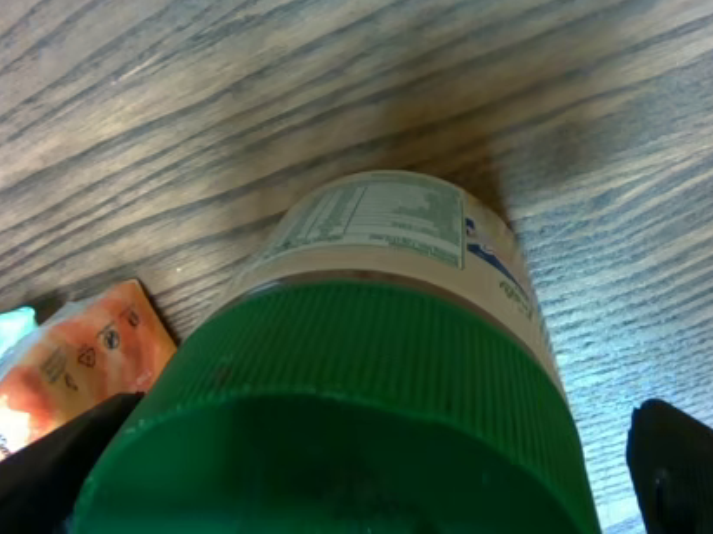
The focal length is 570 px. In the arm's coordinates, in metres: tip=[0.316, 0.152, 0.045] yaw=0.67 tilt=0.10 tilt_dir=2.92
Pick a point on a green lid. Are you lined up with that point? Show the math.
Green lid: pixel (351, 411)
Spot straight below the gripper: (408, 286)
Offset right in the picture ≈ -0.002 m
Offset up in the picture ≈ 0.025 m (as if seen from straight overhead; perspective puts the point's pixel below the landing spot)
Picture right, in the arm's axes = (cos(yaw), sin(yaw)) = (cos(0.67), sin(0.67)) = (0.784, 0.621)
Picture up, in the arm's axes = (-sin(yaw), cos(yaw)) = (-0.621, 0.784)
Move = offset right × picture right + offset up × picture up = -0.002 × (0.784, 0.621) + 0.025 × (-0.621, 0.784) = (-0.017, 0.018) m
Goal = tip + move = (0.316, 0.152) + (-0.017, 0.018) = (0.299, 0.170) m
Length of the move = √((-0.017)² + 0.018²) = 0.025 m
Lined up (within 0.02 m)? 0.025 ≥ 0.02, so no
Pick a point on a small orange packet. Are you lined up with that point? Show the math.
Small orange packet: pixel (96, 352)
Spot straight below the gripper: (408, 286)
Offset right in the picture ≈ -0.071 m
Offset up in the picture ≈ -0.009 m
Picture right, in the arm's axes = (cos(yaw), sin(yaw)) = (cos(0.67), sin(0.67)) = (0.784, 0.621)
Picture up, in the arm's axes = (-sin(yaw), cos(yaw)) = (-0.621, 0.784)
Move = offset right × picture right + offset up × picture up = -0.071 × (0.784, 0.621) + (-0.009) × (-0.621, 0.784) = (-0.050, -0.051) m
Goal = tip + move = (0.316, 0.152) + (-0.050, -0.051) = (0.266, 0.101) m
Length of the move = √((-0.050)² + (-0.051)²) = 0.071 m
Lined up (within 0.02 m)? 0.071 ≥ 0.02, so no
